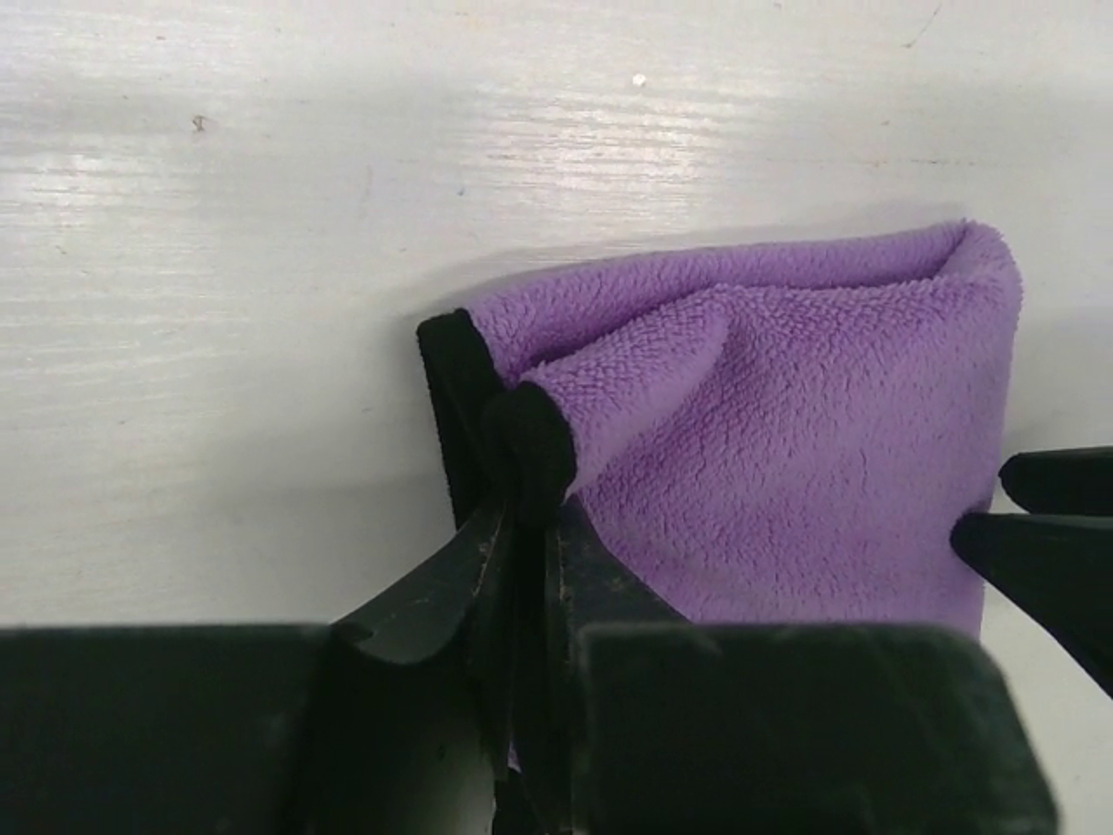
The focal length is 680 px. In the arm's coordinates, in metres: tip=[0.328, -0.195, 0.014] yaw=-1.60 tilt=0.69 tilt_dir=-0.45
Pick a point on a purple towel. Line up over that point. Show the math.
Purple towel: at (767, 418)
Going straight down, the gripper lands at: (529, 495)
Error right in the picture ≈ 0.048 m
Error up in the picture ≈ 0.018 m
Picture right, in the arm's axes = (cos(yaw), sin(yaw)) = (cos(-1.60), sin(-1.60)) = (-0.029, -1.000)
Picture up, in the arm's axes = (-sin(yaw), cos(yaw)) = (1.000, -0.029)
Move = error right × picture right + error up × picture up = 0.048 × (-0.029, -1.000) + 0.018 × (1.000, -0.029) = (0.017, -0.049) m
New position = tip + move = (0.328, -0.195) + (0.017, -0.049) = (0.345, -0.244) m
Distance to move = √(0.017² + (-0.049)²) = 0.052 m
Lined up to begin with (within 0.02 m)? 0.052 ≥ 0.02, so no
